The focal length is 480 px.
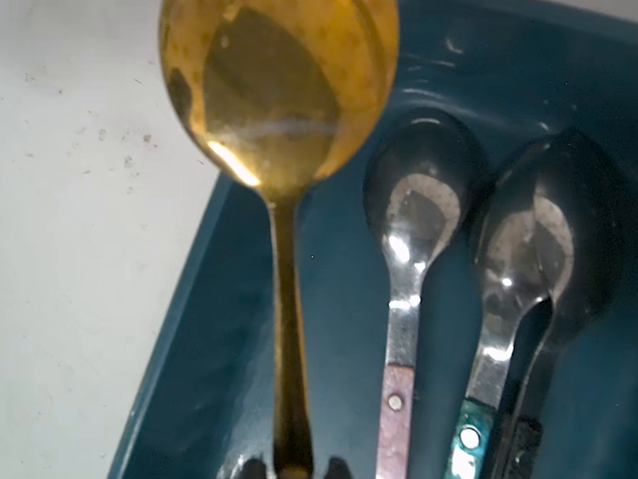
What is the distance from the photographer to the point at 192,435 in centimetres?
19.0

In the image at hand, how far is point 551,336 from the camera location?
0.178 m

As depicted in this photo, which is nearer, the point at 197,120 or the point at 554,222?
the point at 197,120

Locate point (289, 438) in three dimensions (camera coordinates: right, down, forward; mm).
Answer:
(-5, 32, 84)

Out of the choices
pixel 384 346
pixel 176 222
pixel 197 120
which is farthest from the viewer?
pixel 176 222

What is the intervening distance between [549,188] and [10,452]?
273 mm

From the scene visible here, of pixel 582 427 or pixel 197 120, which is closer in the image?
pixel 197 120

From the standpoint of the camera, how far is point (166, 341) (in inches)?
6.16

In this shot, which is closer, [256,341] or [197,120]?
[197,120]

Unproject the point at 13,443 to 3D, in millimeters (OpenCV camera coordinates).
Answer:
(-157, 96, 237)

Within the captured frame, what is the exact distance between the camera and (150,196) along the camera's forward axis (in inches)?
8.87

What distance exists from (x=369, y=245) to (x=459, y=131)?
0.180ft

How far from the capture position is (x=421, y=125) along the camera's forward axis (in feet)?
0.624

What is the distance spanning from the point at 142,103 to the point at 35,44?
7.6cm

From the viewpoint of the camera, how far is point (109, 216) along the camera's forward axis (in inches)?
9.02

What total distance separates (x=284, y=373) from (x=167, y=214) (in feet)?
0.513

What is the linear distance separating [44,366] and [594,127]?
264mm

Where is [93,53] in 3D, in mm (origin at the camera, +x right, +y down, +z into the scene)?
(-117, -90, 234)

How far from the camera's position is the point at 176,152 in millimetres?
223

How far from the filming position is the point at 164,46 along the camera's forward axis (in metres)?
0.094

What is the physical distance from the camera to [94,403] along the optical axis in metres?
0.228

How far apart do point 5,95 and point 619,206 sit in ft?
0.961

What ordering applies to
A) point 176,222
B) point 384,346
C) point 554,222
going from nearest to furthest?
point 554,222
point 384,346
point 176,222
